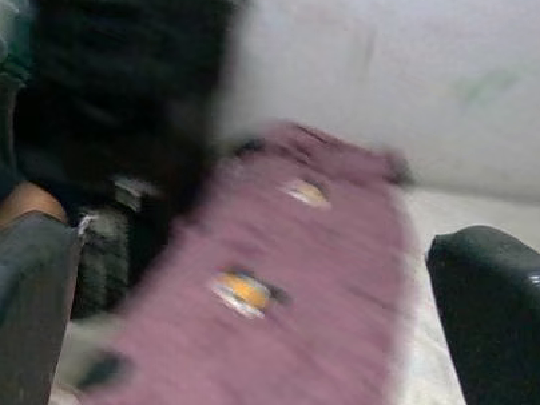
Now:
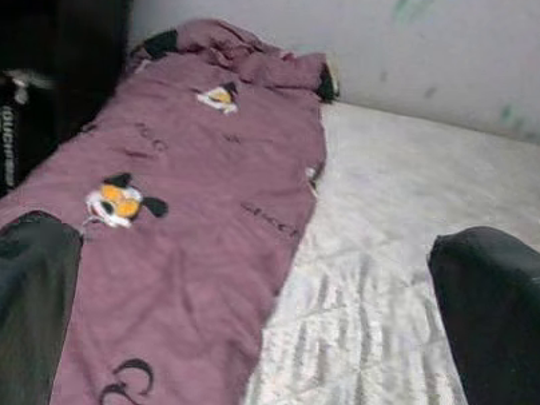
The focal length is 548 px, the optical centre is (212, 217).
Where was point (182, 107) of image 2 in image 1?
[280, 205]
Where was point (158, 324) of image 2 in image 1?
[311, 400]
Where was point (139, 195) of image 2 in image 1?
[264, 288]
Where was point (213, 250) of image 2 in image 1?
[339, 333]
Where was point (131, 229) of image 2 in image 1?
[264, 318]
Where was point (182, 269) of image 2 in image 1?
[317, 351]
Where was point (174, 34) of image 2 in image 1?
[262, 140]
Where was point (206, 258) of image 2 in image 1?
[335, 341]
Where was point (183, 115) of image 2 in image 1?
[283, 212]
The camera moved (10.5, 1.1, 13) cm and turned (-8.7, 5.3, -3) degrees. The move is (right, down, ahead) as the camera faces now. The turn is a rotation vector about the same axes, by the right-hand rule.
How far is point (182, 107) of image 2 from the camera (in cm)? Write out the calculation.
Match in image 1: (280, 205)
Lens distortion: small
Without the rotation = (280, 205) rotated by (8.7, -5.3, 3) degrees = (232, 123)
Shift in x = 232 - 182 = 50 px
Pixels from centre = 232 - 212 = 20 px
Depth = (focal length * move right - pixels from centre * move ahead) / shift = (548 * 10.5 - 20 * 13) / 50 = (5754 - 260) / 50 = 5494 / 50 = 109.9 cm
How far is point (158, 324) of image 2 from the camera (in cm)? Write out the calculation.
Match in image 1: (311, 400)
Lens distortion: small
Without the rotation = (311, 400) rotated by (8.7, -5.3, 3) degrees = (249, 313)
Shift in x = 249 - 158 = 91 px
Pixels from centre = 249 - 212 = 37 px
Depth = (focal length * move right - pixels from centre * move ahead) / shift = (548 * 10.5 - 37 * 13) / 91 = (5754 - 481) / 91 = 5273 / 91 = 57.9 cm
